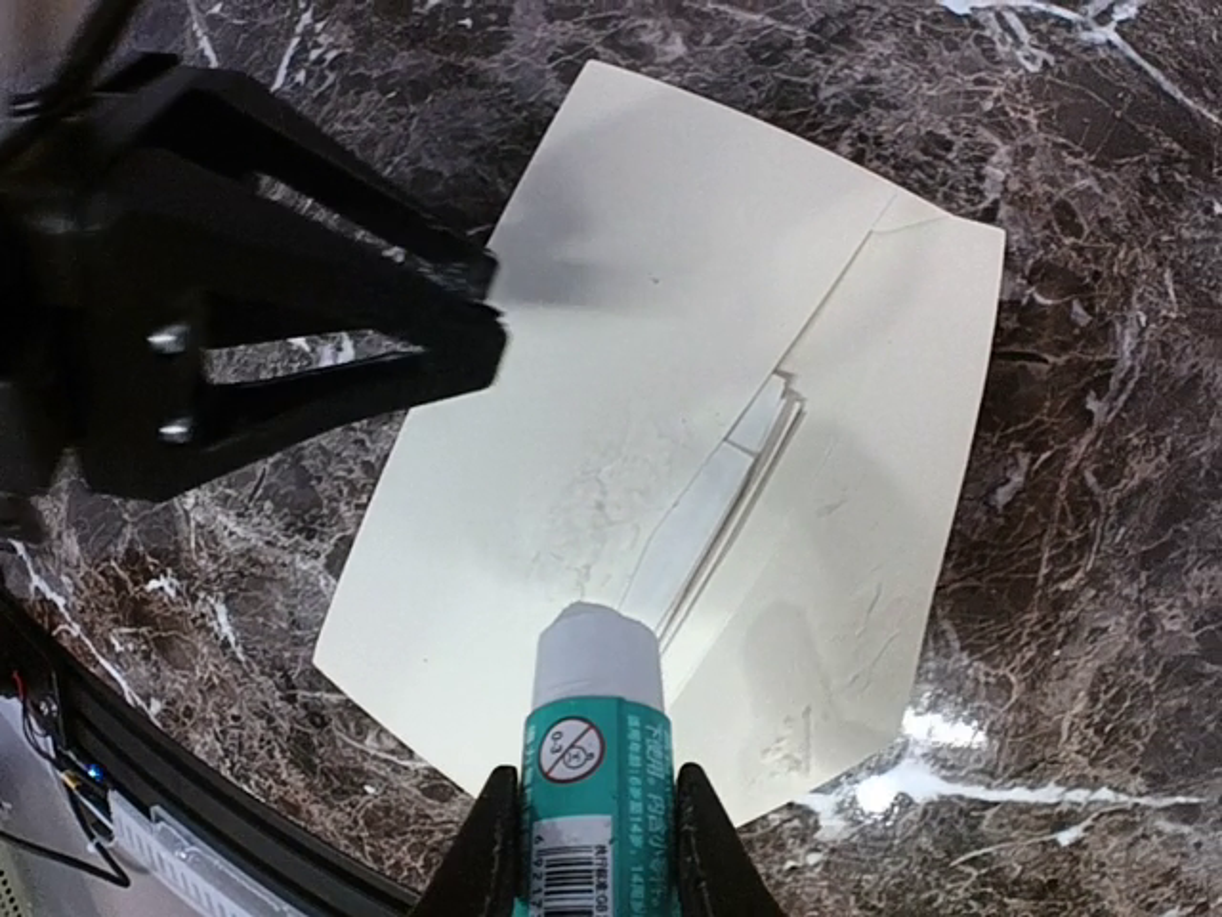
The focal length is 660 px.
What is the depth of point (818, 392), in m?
0.154
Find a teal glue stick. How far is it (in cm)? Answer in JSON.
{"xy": [596, 759], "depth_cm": 8.2}
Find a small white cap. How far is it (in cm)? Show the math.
Location: (596, 654)
Edges: (538, 654), (660, 656)
Apparent size = √((660 - 538)² + (656 - 654)²) = 122 px
Actual size ≈ 1.9 cm
Distance from the camera = focal length · actual size / apparent size = 660 · 1.9 / 122 = 10.3 cm
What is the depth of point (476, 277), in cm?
14.5
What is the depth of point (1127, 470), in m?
0.128
